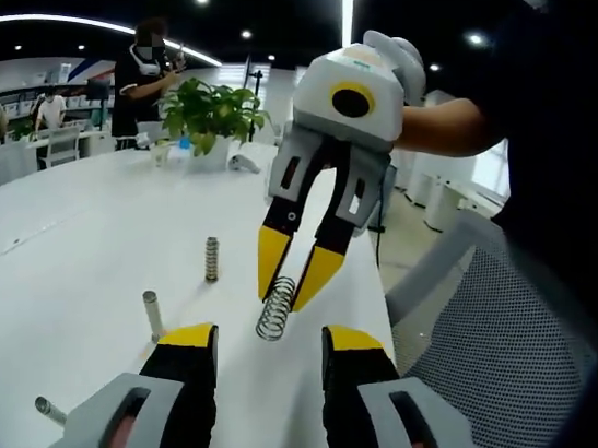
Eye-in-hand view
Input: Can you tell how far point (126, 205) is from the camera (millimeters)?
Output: ~385 millimeters.
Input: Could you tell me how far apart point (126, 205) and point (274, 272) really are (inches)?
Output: ~16.7 inches.
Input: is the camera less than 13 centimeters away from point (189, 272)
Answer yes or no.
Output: No.
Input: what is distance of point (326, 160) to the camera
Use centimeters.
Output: ~17.1 centimeters.
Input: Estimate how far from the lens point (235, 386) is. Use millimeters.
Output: ~148 millimeters.
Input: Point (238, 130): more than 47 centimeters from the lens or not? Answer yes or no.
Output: Yes.
